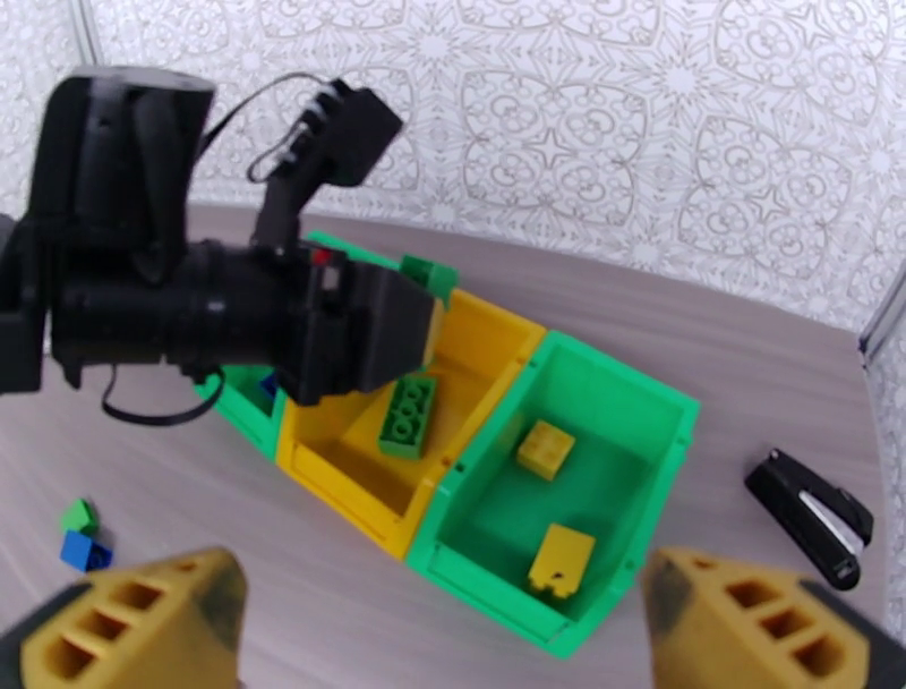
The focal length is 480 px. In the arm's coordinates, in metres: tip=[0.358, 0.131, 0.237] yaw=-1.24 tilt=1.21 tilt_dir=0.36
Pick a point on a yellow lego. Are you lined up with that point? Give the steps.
Yellow lego: at (564, 553)
Spot straight below the gripper: (476, 658)
Gap right in the picture ≈ 0.057 m
Gap up in the picture ≈ 0.063 m
Picture right, in the arm's axes = (cos(yaw), sin(yaw)) = (cos(-1.24), sin(-1.24)) = (0.325, -0.946)
Picture up, in the arm's axes = (-sin(yaw), cos(yaw)) = (0.946, 0.325)
Move = gap right × picture right + gap up × picture up = 0.057 × (0.325, -0.946) + 0.063 × (0.946, 0.325) = (0.078, -0.033) m
New position = tip + move = (0.358, 0.131) + (0.078, -0.033) = (0.436, 0.098) m
Length of the move = √(0.078² + (-0.033)²) = 0.085 m
Lined up (within 0.02 m)? 0.085 ≥ 0.02, so no
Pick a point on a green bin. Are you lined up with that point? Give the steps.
Green bin: at (492, 510)
Spot straight below the gripper: (476, 658)
Gap right in the picture ≈ 0.014 m
Gap up in the picture ≈ 0.108 m
Picture right, in the arm's axes = (cos(yaw), sin(yaw)) = (cos(-1.24), sin(-1.24)) = (0.325, -0.946)
Picture up, in the arm's axes = (-sin(yaw), cos(yaw)) = (0.946, 0.325)
Move = gap right × picture right + gap up × picture up = 0.014 × (0.325, -0.946) + 0.108 × (0.946, 0.325) = (0.107, 0.022) m
New position = tip + move = (0.358, 0.131) + (0.107, 0.022) = (0.465, 0.153) m
Length of the move = √(0.107² + 0.022²) = 0.109 m
Lined up (within 0.02 m)? 0.109 ≥ 0.02, so no
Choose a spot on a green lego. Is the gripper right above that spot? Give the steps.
Green lego: at (401, 439)
Spot straight below the gripper: (476, 658)
Gap right in the picture ≈ -0.050 m
Gap up in the picture ≈ 0.158 m
Picture right, in the arm's axes = (cos(yaw), sin(yaw)) = (cos(-1.24), sin(-1.24)) = (0.325, -0.946)
Picture up, in the arm's axes = (-sin(yaw), cos(yaw)) = (0.946, 0.325)
Move = gap right × picture right + gap up × picture up = -0.050 × (0.325, -0.946) + 0.158 × (0.946, 0.325) = (0.133, 0.099) m
New position = tip + move = (0.358, 0.131) + (0.133, 0.099) = (0.491, 0.230) m
Length of the move = √(0.133² + 0.099²) = 0.166 m
Lined up (within 0.02 m)? 0.166 ≥ 0.02, so no
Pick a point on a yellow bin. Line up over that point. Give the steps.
Yellow bin: at (467, 350)
Spot straight below the gripper: (476, 658)
Gap right in the picture ≈ 0.000 m
Gap up in the picture ≈ 0.235 m
Picture right, in the arm's axes = (cos(yaw), sin(yaw)) = (cos(-1.24), sin(-1.24)) = (0.325, -0.946)
Picture up, in the arm's axes = (-sin(yaw), cos(yaw)) = (0.946, 0.325)
Move = gap right × picture right + gap up × picture up = 0.000 × (0.325, -0.946) + 0.235 × (0.946, 0.325) = (0.222, 0.076) m
New position = tip + move = (0.358, 0.131) + (0.222, 0.076) = (0.580, 0.207) m
Length of the move = √(0.222² + 0.076²) = 0.235 m
Lined up before the move (within 0.02 m)? 0.235 ≥ 0.02, so no
